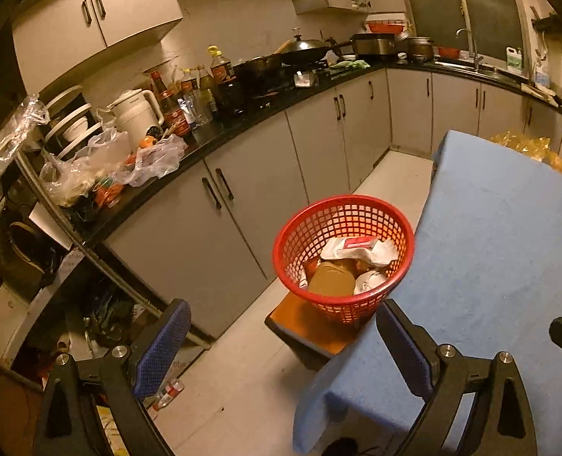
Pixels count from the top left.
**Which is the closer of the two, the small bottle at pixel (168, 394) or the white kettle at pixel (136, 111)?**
the white kettle

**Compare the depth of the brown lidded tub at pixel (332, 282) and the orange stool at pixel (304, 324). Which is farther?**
the orange stool

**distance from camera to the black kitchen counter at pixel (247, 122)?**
730 millimetres

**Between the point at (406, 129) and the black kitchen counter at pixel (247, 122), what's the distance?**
1452 millimetres

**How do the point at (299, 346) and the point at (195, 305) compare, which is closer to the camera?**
the point at (299, 346)

